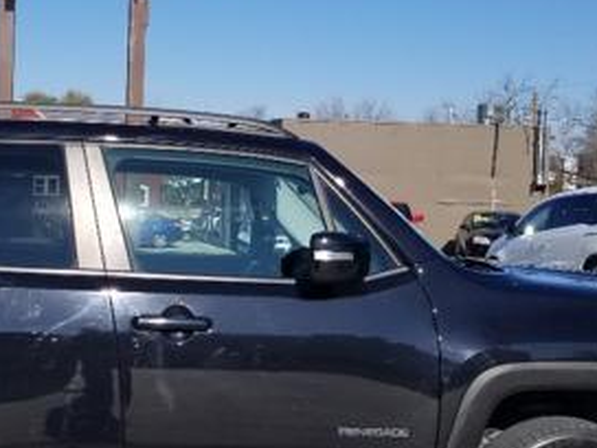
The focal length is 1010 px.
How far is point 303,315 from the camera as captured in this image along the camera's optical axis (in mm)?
3608

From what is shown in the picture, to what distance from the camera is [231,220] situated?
12.5ft

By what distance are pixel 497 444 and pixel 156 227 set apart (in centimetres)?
149

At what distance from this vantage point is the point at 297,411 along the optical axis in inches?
141

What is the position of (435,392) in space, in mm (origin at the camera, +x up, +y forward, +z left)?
(-599, 3662, -482)

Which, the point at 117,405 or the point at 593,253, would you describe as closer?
the point at 117,405

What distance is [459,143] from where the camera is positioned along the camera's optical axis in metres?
31.2

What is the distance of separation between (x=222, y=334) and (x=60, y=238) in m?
0.69

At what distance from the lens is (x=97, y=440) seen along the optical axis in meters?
3.47

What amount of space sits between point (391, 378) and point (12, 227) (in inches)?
57.9

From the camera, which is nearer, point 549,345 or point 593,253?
point 549,345

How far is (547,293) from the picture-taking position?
12.9ft

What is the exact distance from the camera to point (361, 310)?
12.0ft

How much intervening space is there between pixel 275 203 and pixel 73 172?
30.6 inches

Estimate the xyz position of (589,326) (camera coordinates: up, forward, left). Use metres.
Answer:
(-0.38, 3.84, -1.06)

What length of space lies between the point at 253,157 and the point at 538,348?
1.26 m

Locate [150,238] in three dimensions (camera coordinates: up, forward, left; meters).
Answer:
(-0.05, 3.65, 0.54)

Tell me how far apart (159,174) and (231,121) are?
42 centimetres

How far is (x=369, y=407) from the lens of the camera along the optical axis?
11.9ft

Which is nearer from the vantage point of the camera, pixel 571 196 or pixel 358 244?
pixel 358 244

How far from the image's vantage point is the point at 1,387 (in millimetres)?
3390
